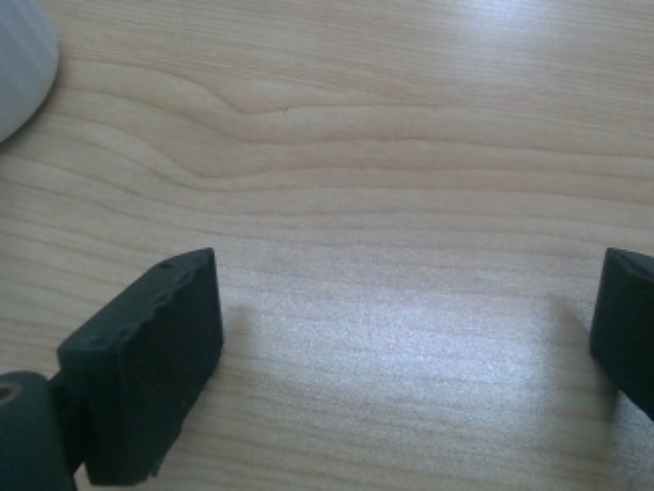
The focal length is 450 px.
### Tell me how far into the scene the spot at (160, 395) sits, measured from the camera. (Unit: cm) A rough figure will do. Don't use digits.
Seven centimetres

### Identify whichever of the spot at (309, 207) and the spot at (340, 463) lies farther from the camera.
The spot at (309, 207)

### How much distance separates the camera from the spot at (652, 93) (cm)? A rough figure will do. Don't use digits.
Thirteen centimetres

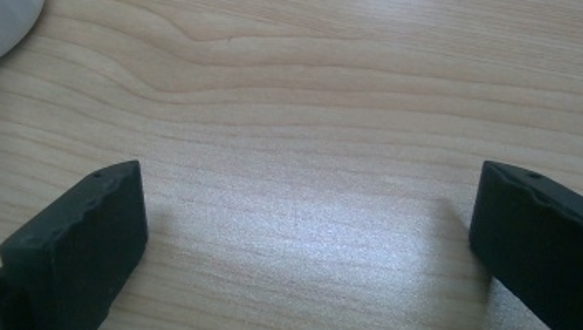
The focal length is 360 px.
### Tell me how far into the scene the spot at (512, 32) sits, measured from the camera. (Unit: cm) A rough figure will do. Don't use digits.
Fourteen centimetres

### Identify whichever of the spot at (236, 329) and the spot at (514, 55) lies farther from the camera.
The spot at (514, 55)

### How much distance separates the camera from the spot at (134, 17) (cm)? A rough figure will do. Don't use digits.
Fourteen centimetres

